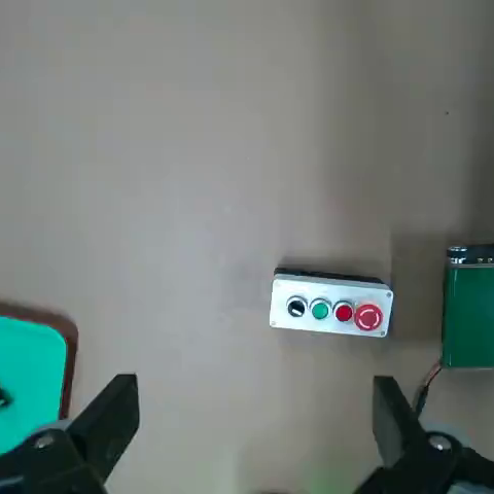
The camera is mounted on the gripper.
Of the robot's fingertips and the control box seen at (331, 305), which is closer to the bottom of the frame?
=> The robot's fingertips are closer to the bottom edge than the control box seen at (331, 305).
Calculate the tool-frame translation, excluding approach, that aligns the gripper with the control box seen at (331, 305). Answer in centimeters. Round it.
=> Move the gripper 7 centimeters right and 7 centimeters down.
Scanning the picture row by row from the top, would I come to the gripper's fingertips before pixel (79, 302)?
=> No.
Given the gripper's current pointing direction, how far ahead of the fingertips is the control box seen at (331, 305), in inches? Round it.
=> 16 inches or so.
